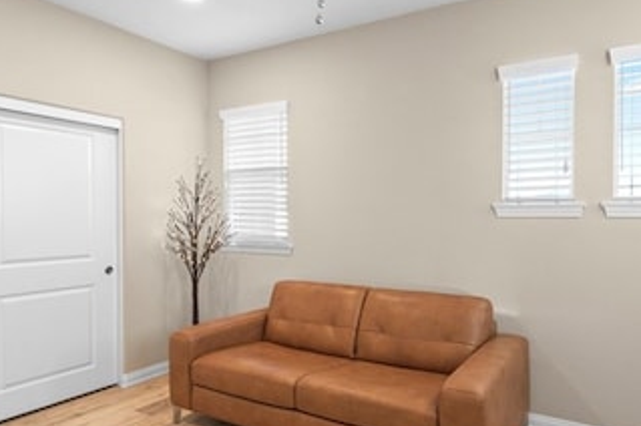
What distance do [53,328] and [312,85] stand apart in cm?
261

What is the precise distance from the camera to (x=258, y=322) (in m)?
3.49

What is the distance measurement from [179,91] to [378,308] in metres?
2.69

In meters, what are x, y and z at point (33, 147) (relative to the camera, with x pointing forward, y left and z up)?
(3.47, 1.93, 0.45)

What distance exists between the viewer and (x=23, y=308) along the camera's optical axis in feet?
11.3

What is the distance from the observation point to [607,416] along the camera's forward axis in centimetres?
253

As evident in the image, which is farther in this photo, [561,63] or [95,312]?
[95,312]

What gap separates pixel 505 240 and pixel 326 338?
1.36 metres

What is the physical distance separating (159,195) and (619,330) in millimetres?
3612

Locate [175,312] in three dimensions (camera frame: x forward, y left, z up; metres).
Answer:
(4.36, 1.24, -0.89)

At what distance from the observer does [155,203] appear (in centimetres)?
417

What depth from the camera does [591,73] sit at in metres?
2.56

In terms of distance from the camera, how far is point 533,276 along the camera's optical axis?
2771 mm

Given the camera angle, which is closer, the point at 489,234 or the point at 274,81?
the point at 489,234

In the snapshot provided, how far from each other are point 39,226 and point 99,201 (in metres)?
0.45

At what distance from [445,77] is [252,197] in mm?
2001

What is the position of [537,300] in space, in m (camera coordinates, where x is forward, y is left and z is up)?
(2.75, -1.37, -0.55)

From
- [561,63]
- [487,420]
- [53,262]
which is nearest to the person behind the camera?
[487,420]

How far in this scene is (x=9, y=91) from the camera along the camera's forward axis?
3294 millimetres

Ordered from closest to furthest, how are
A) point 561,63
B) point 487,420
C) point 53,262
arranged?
point 487,420 → point 561,63 → point 53,262

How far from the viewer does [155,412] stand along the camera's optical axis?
3390 millimetres

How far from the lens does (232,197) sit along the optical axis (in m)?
4.39

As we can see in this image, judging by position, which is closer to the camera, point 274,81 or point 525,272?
point 525,272
